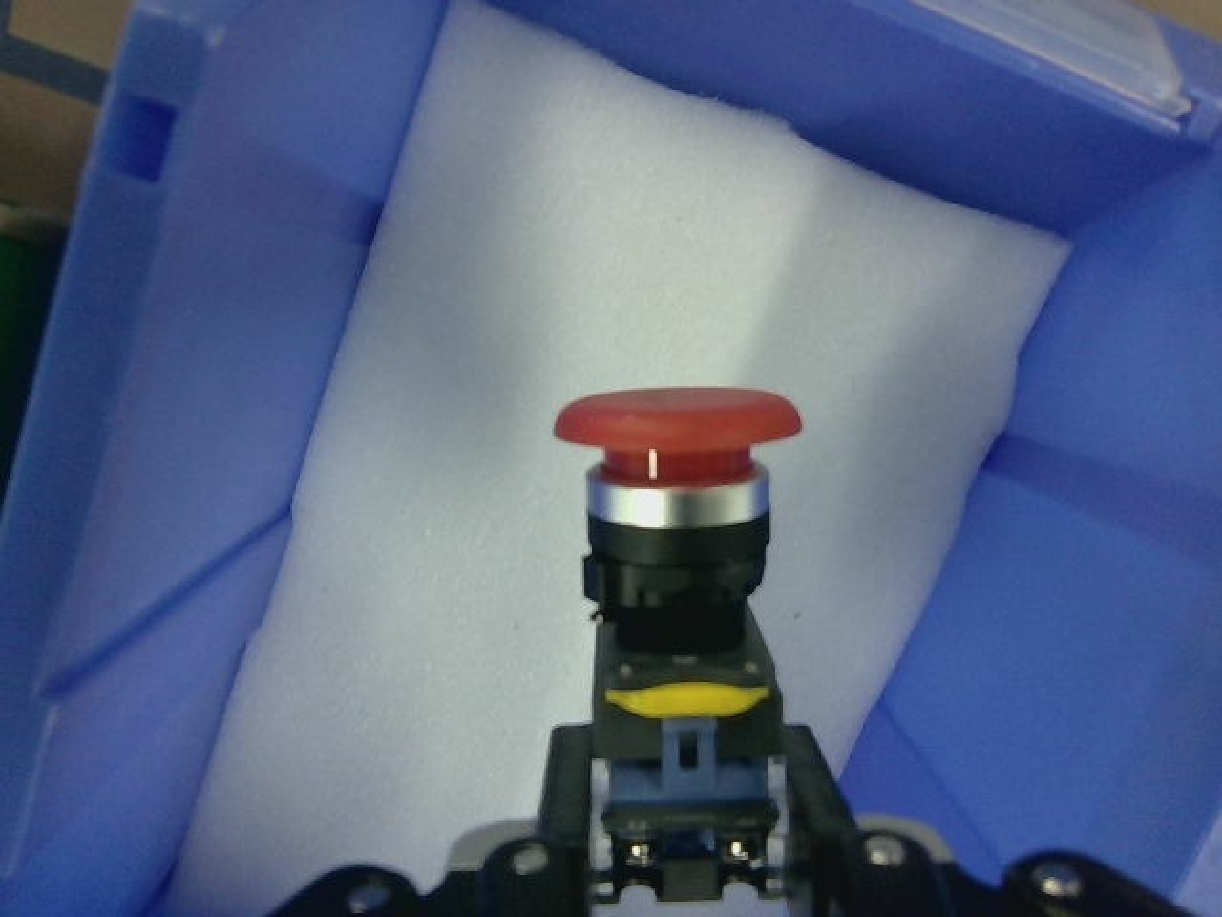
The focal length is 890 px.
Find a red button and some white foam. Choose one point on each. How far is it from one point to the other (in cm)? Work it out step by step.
Red button: pixel (690, 438), depth ~ 13.4 cm
White foam: pixel (596, 230), depth ~ 23.0 cm
Gap across the image ~ 5.8 cm
Depth gap = 23.0 - 13.4 = 9.6 cm
Distance = sqrt(gap across the image**2 + depth gap**2) = sqrt(5.8**2 + 9.6**2) = 11.2 cm
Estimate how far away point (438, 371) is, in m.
0.234
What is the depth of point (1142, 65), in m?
0.194
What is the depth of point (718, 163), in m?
0.229
